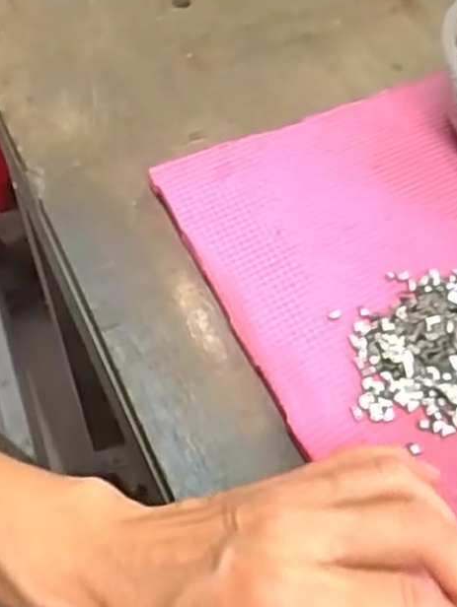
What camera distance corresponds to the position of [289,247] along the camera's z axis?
1.247 ft

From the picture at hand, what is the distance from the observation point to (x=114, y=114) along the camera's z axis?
0.434m

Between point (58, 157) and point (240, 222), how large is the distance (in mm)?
114

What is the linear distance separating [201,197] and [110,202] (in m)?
0.052

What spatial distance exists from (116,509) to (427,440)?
139 millimetres

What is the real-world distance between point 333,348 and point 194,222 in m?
0.097

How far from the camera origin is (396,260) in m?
0.378

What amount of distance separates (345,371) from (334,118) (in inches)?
6.29

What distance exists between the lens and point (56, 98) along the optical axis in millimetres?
435

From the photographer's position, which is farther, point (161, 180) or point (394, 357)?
point (161, 180)

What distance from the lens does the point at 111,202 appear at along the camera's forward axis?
40.1 cm

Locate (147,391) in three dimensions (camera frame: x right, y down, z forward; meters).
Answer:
(-0.037, 0.040, 0.351)

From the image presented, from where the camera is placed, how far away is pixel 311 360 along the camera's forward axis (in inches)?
13.86

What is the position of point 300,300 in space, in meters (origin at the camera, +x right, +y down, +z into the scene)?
(0.035, -0.002, 0.366)

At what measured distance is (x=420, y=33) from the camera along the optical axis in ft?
1.584

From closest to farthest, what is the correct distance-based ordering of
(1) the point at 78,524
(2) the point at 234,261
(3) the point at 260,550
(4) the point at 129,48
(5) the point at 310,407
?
(3) the point at 260,550
(1) the point at 78,524
(5) the point at 310,407
(2) the point at 234,261
(4) the point at 129,48

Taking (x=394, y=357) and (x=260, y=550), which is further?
(x=394, y=357)

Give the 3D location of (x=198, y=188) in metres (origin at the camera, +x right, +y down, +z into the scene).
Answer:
(-0.016, -0.061, 0.391)

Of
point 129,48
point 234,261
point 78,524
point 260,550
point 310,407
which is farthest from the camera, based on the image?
point 129,48

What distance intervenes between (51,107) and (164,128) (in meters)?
0.067

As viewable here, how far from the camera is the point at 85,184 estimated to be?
1.339ft

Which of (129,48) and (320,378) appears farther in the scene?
(129,48)

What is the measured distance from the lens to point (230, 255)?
0.376m
